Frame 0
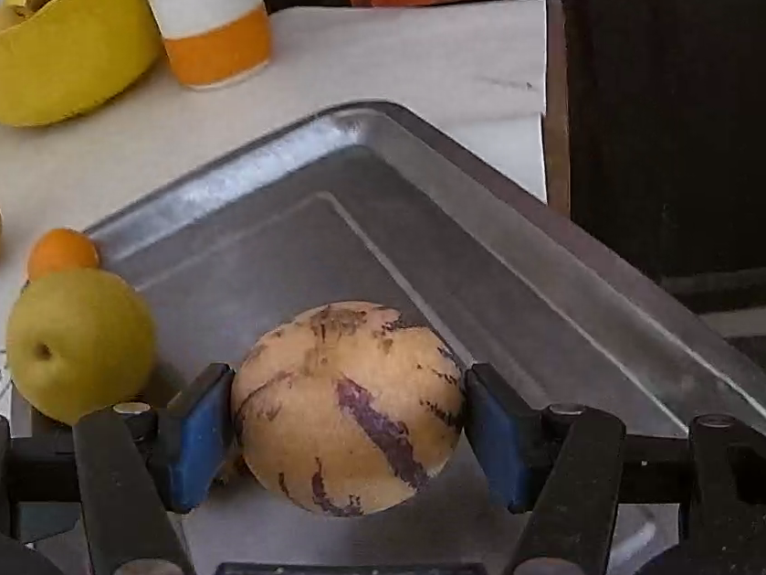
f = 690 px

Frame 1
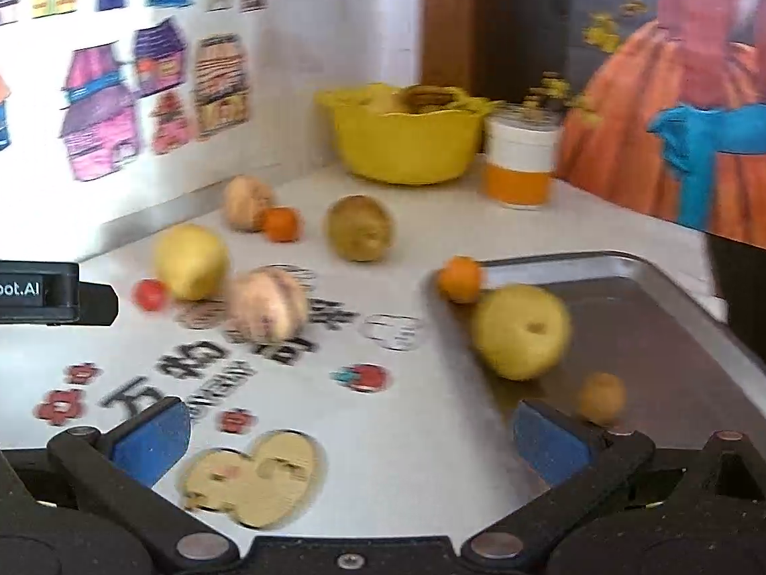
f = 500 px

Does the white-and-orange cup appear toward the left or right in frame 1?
right
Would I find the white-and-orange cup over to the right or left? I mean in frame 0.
left
